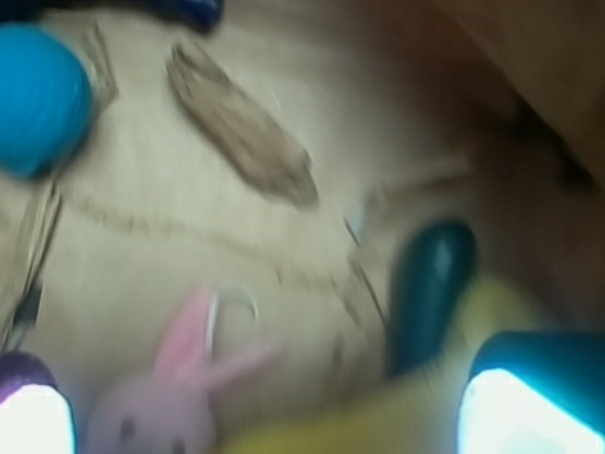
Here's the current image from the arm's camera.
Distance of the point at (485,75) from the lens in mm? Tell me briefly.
It's roughly 185 mm from the lens.

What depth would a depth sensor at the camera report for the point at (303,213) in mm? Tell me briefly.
About 178 mm.

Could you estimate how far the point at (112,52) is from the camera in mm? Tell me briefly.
About 166 mm from the camera.

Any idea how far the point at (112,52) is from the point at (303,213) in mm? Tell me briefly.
Best guess: 87 mm.

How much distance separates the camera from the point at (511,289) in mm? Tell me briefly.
The point at (511,289) sits about 168 mm away.

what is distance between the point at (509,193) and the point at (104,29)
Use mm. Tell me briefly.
153 mm or so.

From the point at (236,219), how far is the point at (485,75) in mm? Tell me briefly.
Approximately 103 mm.

